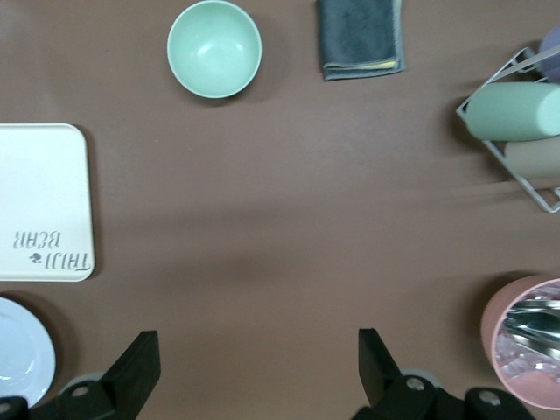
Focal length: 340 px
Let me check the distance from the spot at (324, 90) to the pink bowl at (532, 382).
Approx. 55.4 centimeters
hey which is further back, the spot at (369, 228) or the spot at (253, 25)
The spot at (369, 228)
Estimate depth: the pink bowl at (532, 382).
Approx. 51.6 centimeters
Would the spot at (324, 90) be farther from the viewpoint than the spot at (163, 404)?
No
